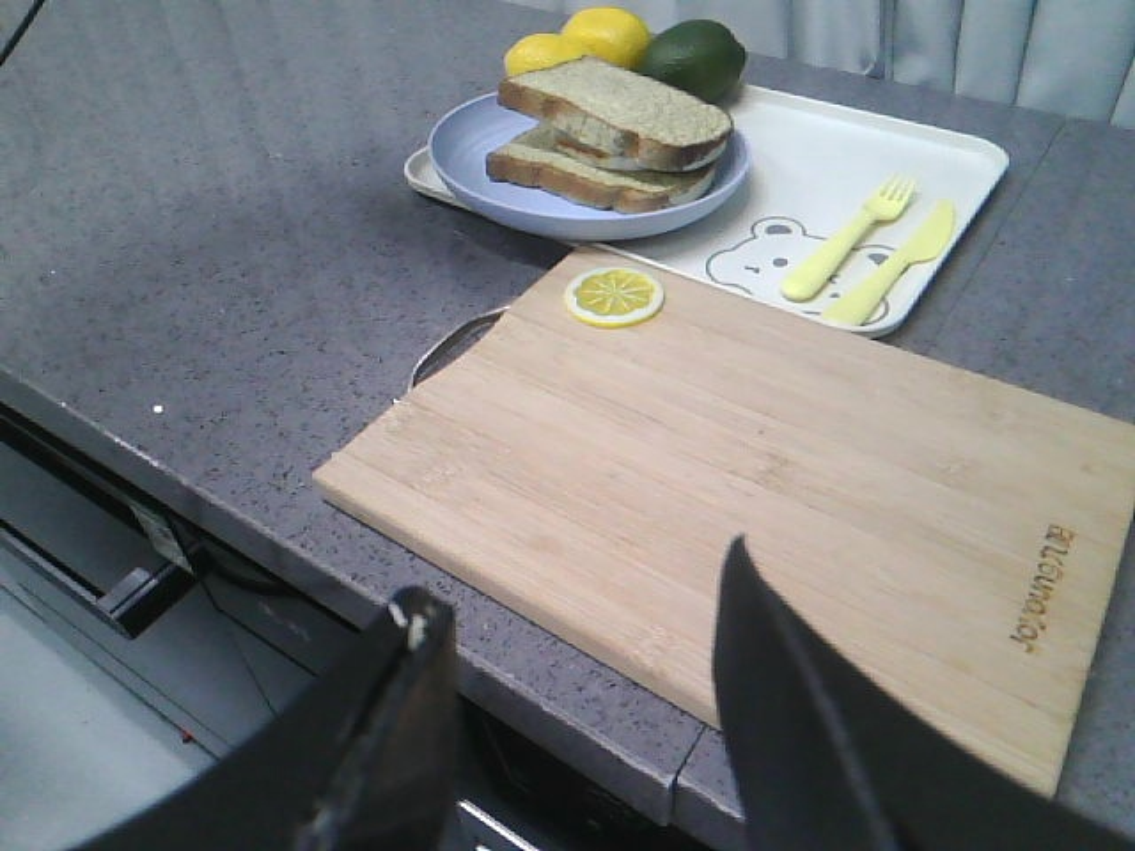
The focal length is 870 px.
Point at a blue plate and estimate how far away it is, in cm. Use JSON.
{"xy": [479, 124], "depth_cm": 65.8}
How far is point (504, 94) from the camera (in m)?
0.595
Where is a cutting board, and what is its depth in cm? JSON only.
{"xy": [935, 509], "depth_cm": 38.9}
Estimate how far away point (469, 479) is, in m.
0.416
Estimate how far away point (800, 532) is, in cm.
38.3
